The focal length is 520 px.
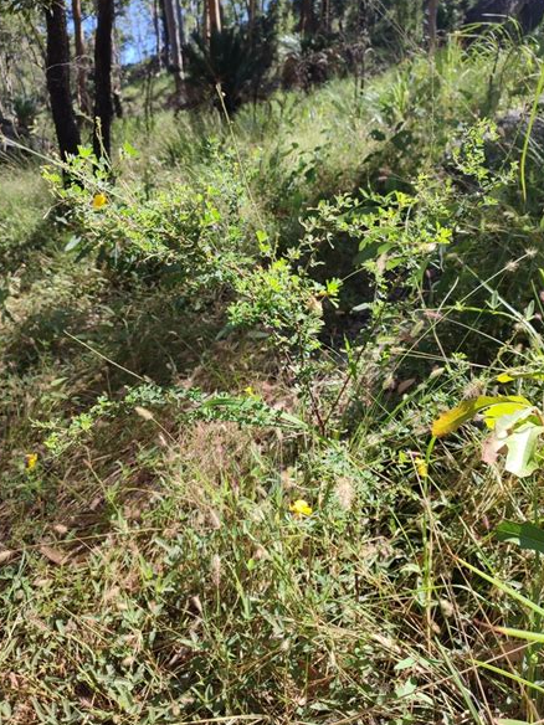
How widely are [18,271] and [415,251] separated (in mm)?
2508

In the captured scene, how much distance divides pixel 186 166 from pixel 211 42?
5154 mm

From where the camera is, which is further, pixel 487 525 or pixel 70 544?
pixel 70 544

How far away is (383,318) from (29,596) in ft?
3.59

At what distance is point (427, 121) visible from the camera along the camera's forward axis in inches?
102

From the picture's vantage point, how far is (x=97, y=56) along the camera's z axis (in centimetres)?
366

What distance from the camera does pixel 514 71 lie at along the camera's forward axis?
289cm

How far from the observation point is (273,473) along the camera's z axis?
1.37 m

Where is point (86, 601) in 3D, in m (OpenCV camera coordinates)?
(-0.43, 0.56, 1.22)

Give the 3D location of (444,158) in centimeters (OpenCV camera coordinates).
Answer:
(87, -104, 262)

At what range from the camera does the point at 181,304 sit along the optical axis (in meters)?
2.10

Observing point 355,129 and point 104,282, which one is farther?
point 355,129

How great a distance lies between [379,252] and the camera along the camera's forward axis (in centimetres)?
127

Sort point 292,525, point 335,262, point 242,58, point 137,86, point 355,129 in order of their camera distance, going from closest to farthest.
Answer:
point 292,525
point 335,262
point 355,129
point 242,58
point 137,86

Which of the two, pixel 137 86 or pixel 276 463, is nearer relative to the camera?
pixel 276 463

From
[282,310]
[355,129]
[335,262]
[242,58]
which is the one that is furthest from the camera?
[242,58]

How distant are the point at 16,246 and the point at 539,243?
2.91 m

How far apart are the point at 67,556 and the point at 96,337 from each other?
3.31 ft

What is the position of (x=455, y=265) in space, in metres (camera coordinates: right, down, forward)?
(0.63, -0.33, 1.77)

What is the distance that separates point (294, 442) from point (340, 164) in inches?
75.9

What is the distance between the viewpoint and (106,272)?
262 centimetres

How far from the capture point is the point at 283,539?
1113 millimetres

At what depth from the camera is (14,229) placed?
132 inches
